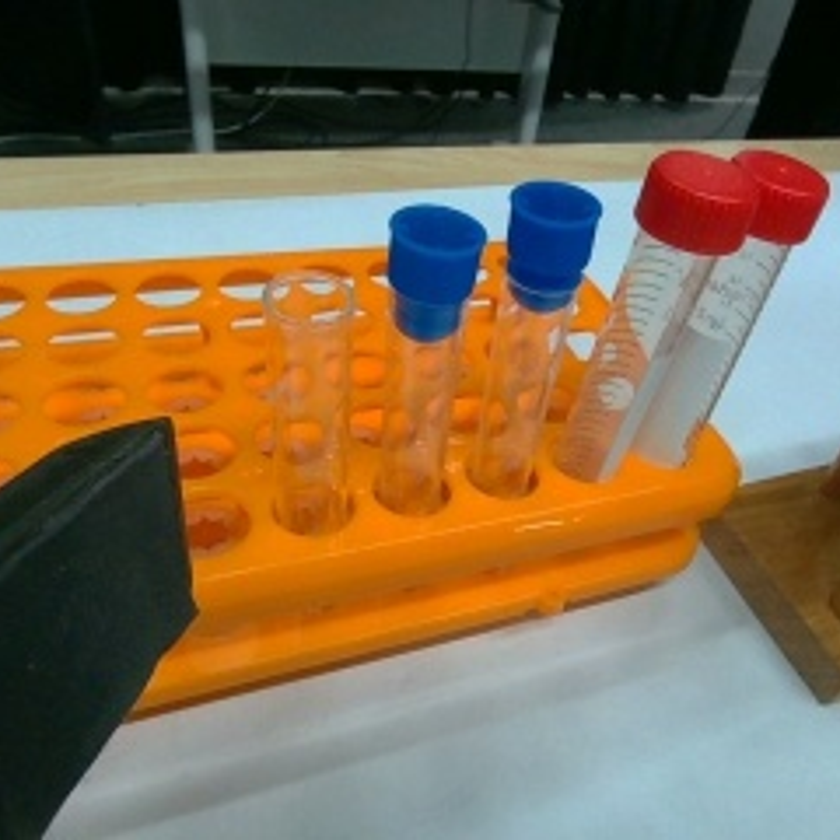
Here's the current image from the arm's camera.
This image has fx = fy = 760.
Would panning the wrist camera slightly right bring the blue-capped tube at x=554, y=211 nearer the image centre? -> yes
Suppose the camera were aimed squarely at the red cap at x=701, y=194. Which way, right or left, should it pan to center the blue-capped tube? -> left
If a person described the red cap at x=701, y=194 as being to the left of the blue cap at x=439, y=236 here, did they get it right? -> no
